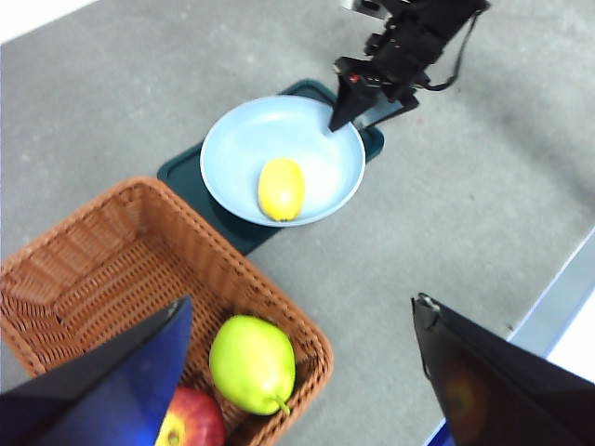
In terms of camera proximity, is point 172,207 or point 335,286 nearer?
point 172,207

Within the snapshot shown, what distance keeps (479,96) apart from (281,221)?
36.6 cm

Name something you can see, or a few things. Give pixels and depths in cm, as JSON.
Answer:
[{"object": "brown wicker basket", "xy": [93, 268], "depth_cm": 46.3}, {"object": "lemon", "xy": [281, 188], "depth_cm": 46.9}, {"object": "plate", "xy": [242, 150], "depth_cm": 55.6}]

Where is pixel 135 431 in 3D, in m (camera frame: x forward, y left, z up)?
(0.095, 0.038, -0.047)

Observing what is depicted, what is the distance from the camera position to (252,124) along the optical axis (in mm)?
572

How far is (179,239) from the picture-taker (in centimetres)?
45.9

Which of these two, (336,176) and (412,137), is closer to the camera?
(336,176)

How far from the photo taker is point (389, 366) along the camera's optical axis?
429 mm

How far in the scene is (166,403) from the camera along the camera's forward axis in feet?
0.363

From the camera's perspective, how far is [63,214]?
0.504m

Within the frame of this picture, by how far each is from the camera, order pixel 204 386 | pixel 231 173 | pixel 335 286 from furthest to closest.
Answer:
pixel 231 173
pixel 335 286
pixel 204 386

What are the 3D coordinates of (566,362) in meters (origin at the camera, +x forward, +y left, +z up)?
(0.436, -0.270, -0.144)

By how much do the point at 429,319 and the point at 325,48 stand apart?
625 mm

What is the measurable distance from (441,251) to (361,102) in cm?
19.9

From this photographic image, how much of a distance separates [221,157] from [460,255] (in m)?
0.315

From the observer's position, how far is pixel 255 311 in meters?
0.415

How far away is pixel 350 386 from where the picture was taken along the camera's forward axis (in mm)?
419

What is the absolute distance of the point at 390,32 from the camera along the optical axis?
46.4cm
